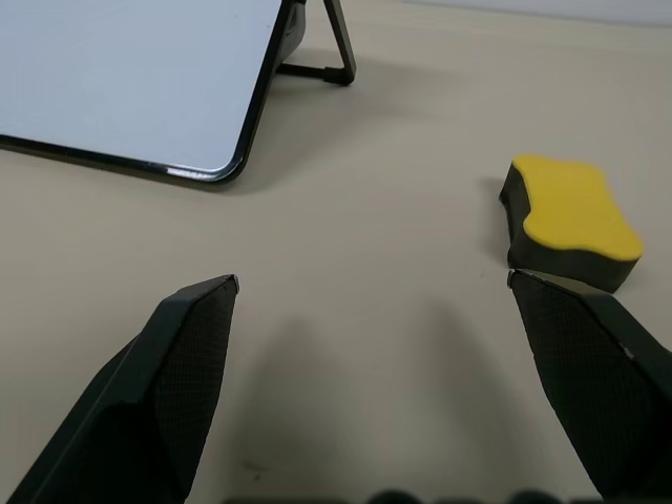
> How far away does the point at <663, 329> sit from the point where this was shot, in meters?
Depth: 0.136 meters.
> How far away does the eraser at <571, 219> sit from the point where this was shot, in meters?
Depth: 0.146 meters.
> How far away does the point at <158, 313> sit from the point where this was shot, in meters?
Depth: 0.073 meters.
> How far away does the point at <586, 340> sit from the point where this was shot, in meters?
Depth: 0.073 meters.
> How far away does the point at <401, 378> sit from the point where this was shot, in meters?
Depth: 0.119 meters.
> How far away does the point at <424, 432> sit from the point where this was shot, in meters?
Depth: 0.109 meters.
